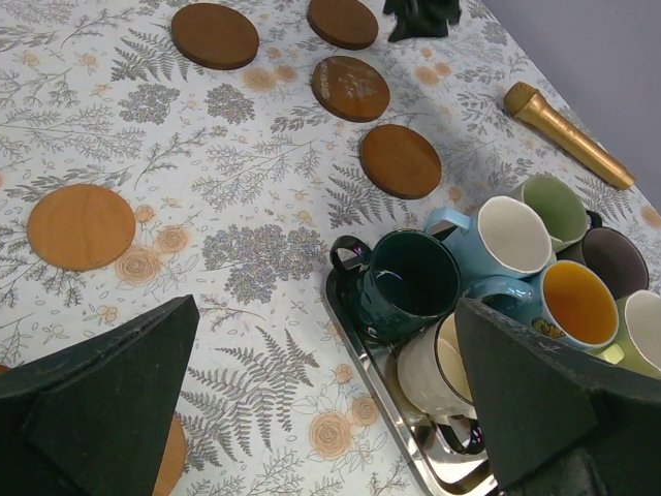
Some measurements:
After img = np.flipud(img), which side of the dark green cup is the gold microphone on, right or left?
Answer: Right.
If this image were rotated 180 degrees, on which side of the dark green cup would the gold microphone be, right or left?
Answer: Left.
